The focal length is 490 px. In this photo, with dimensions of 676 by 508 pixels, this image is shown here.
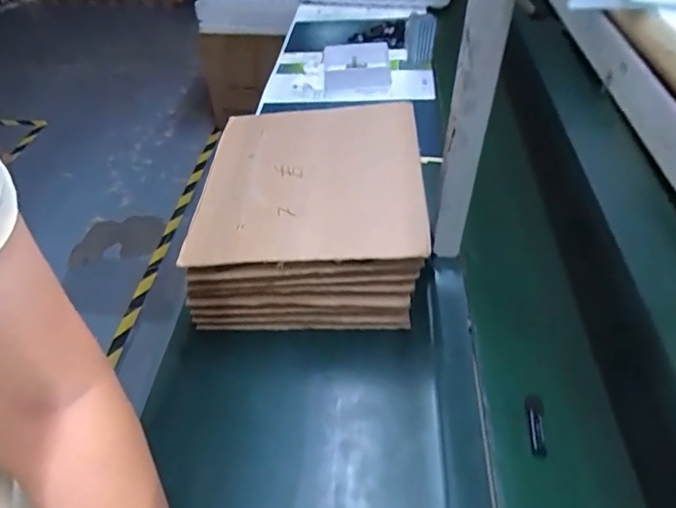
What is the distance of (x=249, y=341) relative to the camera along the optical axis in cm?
68.7

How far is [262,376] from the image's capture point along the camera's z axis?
64.9 centimetres

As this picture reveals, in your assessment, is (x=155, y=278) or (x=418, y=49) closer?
(x=418, y=49)

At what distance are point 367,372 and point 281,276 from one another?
0.18 m

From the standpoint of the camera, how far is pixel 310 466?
22.04 inches

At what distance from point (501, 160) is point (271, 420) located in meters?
0.47

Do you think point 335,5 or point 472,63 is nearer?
point 472,63

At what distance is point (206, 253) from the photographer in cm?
60.7

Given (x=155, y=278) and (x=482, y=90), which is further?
(x=155, y=278)

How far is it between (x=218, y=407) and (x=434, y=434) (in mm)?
272

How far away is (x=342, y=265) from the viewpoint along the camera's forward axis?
0.58 m

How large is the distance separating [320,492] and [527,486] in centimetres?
28.0

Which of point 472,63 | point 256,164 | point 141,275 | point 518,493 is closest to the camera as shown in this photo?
point 472,63

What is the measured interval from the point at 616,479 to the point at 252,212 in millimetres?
550

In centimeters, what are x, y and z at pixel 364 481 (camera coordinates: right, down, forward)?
(2.9, 24.5, 53.3)

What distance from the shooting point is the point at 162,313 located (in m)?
1.70

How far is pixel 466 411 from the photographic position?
57.3 centimetres

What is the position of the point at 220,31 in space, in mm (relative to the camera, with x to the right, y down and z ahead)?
(-505, -958, 2125)

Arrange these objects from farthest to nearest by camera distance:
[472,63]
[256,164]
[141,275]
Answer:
[141,275], [256,164], [472,63]

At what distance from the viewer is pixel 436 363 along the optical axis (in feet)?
2.10

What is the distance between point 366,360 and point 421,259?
0.18 meters

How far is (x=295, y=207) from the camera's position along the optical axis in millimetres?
642

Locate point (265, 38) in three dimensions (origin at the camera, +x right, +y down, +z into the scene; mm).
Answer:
(-302, -892, 2040)
